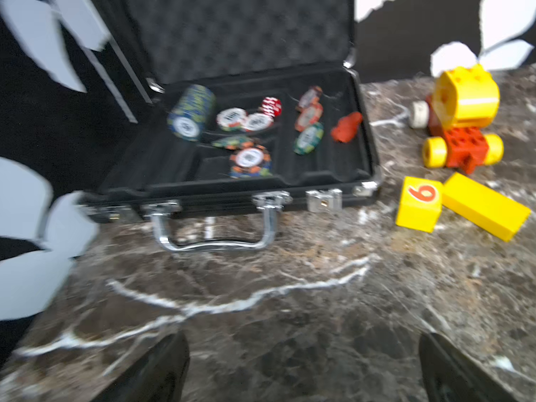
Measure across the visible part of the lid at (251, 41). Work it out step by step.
Real size ≈ 28.5 cm
Edges: (140, 41), (353, 41)
Size in the image = 353 − 140 = 213 px
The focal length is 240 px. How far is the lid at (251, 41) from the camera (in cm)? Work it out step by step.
Distance from the camera = focal length × real size ÷ size in the image = 240 × 28.5 ÷ 213 = 32.1 cm
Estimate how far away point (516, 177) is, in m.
0.220
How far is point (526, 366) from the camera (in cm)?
13.7
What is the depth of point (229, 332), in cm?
17.0
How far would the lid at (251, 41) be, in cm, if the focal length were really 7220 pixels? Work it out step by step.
Distance from the camera = focal length × real size ÷ size in the image = 7220 × 28.5 ÷ 213 = 966.1 cm
